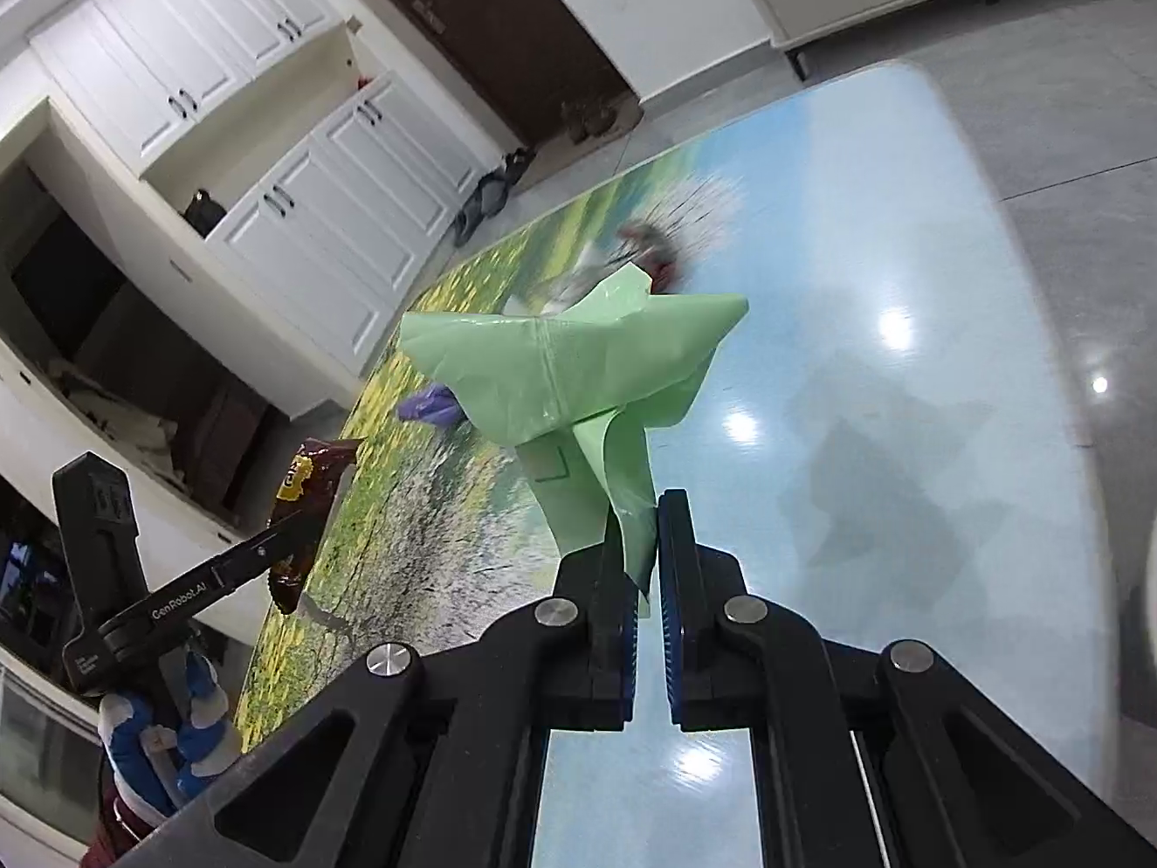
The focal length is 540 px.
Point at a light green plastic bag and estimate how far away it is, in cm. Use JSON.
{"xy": [568, 389], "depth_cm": 11.5}
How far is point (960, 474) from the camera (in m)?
0.142
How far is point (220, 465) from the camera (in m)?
2.591
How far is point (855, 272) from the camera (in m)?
0.220
